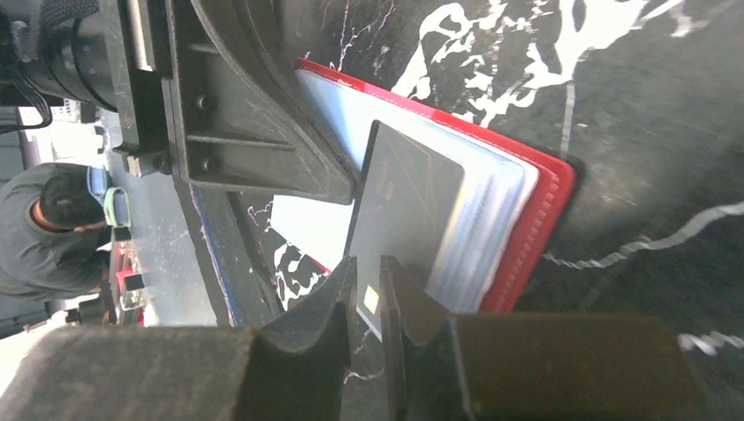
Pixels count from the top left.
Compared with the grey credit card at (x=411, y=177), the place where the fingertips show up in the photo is lower.
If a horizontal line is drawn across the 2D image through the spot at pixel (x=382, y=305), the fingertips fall above it.
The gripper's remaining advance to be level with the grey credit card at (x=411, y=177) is 0.022m.
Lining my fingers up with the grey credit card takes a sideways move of 0.017m right.
